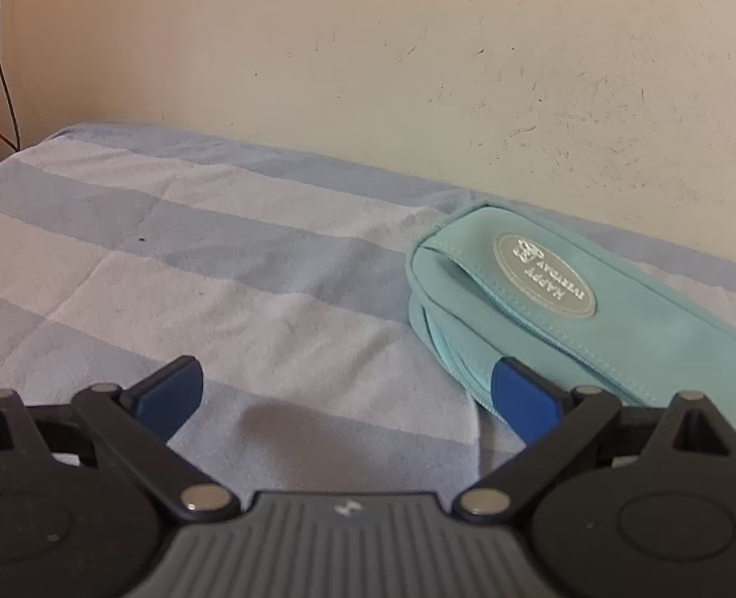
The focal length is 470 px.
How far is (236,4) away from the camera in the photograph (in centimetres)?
29.9

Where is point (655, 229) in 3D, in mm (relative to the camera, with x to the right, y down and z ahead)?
(245, -53, 347)

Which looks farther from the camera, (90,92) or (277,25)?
(90,92)

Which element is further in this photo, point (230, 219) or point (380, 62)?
point (380, 62)

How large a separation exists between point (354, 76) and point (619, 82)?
19.9cm

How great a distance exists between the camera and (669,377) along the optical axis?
147 millimetres

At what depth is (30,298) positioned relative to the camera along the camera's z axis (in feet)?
0.629

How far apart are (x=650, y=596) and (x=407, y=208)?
288 mm

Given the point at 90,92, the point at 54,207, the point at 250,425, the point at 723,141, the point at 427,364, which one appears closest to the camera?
the point at 250,425

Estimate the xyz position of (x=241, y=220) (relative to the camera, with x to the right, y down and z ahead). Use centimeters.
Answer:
(-7.5, -4.6, 27.2)

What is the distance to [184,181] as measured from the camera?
299 millimetres

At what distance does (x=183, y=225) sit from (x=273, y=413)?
141 millimetres

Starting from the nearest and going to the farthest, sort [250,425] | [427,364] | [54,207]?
[250,425], [427,364], [54,207]

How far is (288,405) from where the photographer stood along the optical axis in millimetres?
175

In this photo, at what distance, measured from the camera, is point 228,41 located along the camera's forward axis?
1.044 feet

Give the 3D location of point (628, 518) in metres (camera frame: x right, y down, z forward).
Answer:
(0.038, 0.033, 0.056)

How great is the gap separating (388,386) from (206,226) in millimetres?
146

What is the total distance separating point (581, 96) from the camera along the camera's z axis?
0.298m

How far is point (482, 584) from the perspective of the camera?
4.9 cm

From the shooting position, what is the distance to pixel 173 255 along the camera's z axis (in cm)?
23.5

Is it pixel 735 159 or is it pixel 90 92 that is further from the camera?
pixel 90 92

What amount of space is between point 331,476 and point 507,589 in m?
0.113

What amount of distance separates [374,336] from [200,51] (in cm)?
27.8
